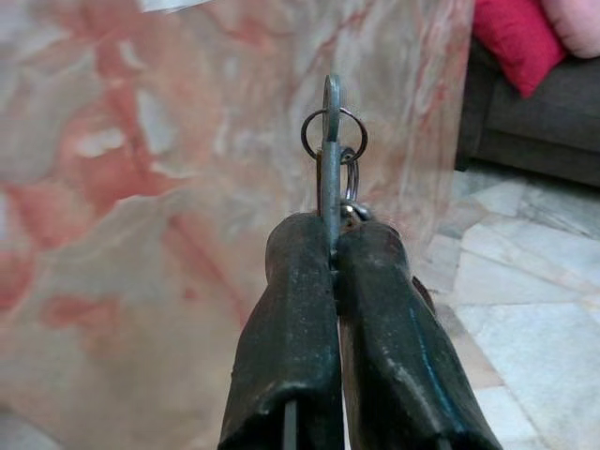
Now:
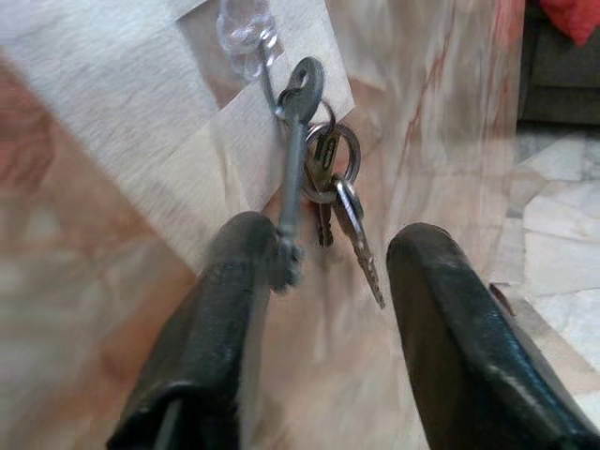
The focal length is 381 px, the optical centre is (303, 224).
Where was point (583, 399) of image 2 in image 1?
[482, 394]
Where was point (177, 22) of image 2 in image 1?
out of view
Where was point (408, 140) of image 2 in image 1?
[321, 53]
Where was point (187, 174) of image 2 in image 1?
out of view
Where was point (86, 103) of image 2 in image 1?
out of view
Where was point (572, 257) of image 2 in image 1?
[496, 277]
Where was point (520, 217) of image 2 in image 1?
[460, 238]
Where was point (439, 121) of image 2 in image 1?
[355, 64]
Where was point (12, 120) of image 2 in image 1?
out of view
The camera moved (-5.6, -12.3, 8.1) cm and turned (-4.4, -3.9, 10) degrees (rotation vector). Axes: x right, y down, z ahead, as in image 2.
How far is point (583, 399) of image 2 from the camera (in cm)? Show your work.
Match in image 1: (482, 394)
Lens distortion: small
Corrected for the turn = (482, 394) rotated by (4.4, 3.9, -10) degrees = (534, 330)
Shift in y = 330 − 399 = -69 px
Pixels from centre = 330 − 224 = 106 px
Depth = (focal length × move down − pixels from centre × move ahead) ÷ shift = (381 × (-12.3) − 106 × 8.1) ÷ (-69) = (-4686.3 − 858.6) ÷ (-69) = -5544.9 ÷ (-69) = 80.4 cm
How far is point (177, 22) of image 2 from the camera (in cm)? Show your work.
Match in image 1: out of view, so can't triangulate
Depth ≈ 9.1 cm
